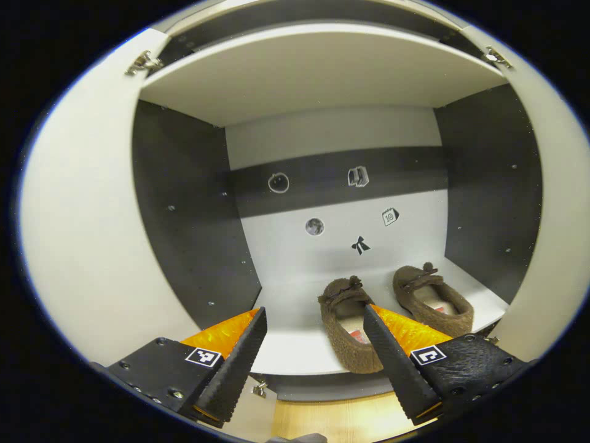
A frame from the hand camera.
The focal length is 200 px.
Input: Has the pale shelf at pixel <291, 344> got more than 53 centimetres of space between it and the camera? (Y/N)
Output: N
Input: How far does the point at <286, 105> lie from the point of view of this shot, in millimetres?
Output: 290
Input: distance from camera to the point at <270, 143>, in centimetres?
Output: 34
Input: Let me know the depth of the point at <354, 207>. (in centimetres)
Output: 36
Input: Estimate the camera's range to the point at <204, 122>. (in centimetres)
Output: 28
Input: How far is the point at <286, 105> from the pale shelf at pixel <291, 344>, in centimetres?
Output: 45
